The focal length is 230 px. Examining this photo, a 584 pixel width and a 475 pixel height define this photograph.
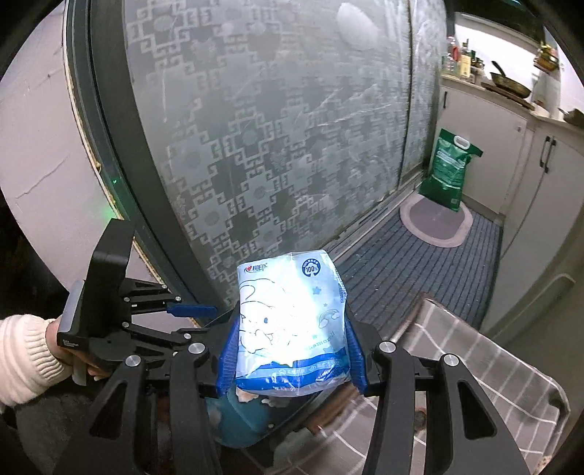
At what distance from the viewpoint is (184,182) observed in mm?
322

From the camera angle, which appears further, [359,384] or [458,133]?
[458,133]

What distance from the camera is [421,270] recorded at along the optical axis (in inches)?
30.43

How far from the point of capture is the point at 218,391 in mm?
64

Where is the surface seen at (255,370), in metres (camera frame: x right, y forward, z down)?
(-0.015, 0.085, 0.053)

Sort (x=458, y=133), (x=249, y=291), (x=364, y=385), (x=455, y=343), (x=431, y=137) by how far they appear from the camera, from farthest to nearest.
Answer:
(x=431, y=137), (x=458, y=133), (x=455, y=343), (x=249, y=291), (x=364, y=385)

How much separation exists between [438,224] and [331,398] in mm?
1097

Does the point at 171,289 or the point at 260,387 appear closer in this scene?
the point at 260,387

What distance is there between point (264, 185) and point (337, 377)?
0.41 m

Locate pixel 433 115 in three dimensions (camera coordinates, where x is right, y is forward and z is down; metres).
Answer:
(0.842, 0.962, -0.775)

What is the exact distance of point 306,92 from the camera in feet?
1.24

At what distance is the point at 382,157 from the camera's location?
0.72 metres

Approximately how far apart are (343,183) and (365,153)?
131 millimetres

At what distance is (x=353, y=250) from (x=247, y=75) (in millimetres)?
725

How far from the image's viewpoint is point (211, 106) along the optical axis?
0.28m

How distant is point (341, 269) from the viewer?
82.0 centimetres

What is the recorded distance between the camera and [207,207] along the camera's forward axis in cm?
37.8
